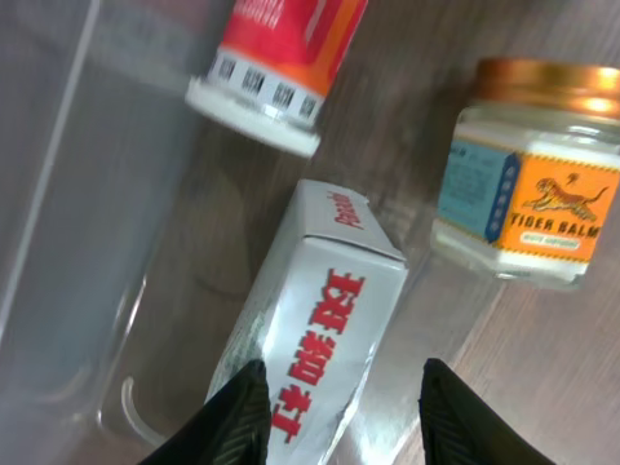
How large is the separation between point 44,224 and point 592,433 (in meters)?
0.218

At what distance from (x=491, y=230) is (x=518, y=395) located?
99 millimetres

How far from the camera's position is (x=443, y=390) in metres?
0.075

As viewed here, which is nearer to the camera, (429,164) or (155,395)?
(429,164)

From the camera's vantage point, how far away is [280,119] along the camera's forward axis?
0.097 meters

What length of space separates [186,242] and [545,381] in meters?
0.142

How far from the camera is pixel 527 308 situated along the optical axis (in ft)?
0.471

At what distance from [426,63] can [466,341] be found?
0.097 meters

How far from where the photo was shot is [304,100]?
96 mm

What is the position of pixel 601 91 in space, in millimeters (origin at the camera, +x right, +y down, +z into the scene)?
(61, -30, 81)

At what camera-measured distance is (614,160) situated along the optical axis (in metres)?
0.084

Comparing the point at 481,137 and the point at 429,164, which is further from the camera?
the point at 429,164

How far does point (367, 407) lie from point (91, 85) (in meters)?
0.144

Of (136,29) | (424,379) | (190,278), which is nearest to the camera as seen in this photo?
(424,379)

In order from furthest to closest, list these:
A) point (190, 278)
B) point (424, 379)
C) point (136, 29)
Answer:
1. point (190, 278)
2. point (136, 29)
3. point (424, 379)

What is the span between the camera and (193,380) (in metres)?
0.159

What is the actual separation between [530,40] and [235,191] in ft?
0.329

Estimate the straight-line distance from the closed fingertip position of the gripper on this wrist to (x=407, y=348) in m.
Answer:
0.063

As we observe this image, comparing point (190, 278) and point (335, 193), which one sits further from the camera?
point (190, 278)

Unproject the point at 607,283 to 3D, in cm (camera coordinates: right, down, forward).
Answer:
(10.6, 1.8, 13.9)

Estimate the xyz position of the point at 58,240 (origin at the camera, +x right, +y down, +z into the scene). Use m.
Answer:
(-0.082, 0.003, 0.145)

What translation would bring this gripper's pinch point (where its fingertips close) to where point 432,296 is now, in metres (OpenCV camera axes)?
(0.035, -0.011, 0.049)

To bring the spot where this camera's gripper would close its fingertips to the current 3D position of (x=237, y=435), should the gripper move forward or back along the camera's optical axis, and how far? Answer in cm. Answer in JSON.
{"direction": "back", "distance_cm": 2.4}

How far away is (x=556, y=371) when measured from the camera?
15.1 centimetres

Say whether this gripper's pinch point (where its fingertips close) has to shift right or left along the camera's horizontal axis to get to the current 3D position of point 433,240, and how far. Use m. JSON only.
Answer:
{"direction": "right", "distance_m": 0.026}

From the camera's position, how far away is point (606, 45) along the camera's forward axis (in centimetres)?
11.7

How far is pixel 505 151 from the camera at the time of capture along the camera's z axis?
8.9cm
